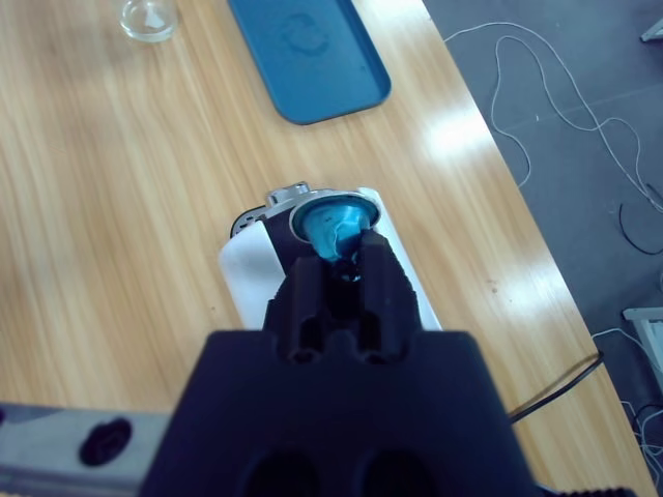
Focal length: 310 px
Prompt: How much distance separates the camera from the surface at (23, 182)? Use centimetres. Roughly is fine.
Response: 31

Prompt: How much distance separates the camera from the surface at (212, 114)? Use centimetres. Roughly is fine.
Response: 37

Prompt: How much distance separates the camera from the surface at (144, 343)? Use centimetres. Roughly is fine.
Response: 31

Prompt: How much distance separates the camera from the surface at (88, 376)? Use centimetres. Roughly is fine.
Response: 29

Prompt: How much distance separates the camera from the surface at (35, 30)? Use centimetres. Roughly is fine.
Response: 34

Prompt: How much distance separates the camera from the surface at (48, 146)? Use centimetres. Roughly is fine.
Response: 32

